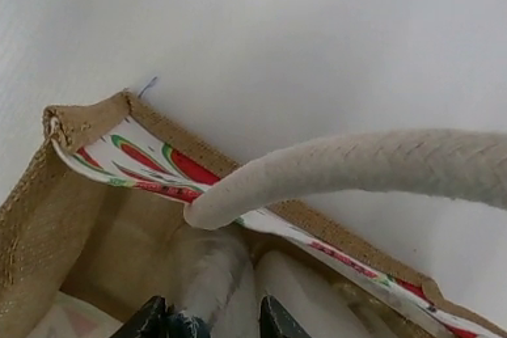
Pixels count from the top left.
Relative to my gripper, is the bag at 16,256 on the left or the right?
From what I can see, left.
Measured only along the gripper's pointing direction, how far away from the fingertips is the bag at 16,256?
3.0 cm along the approach axis.
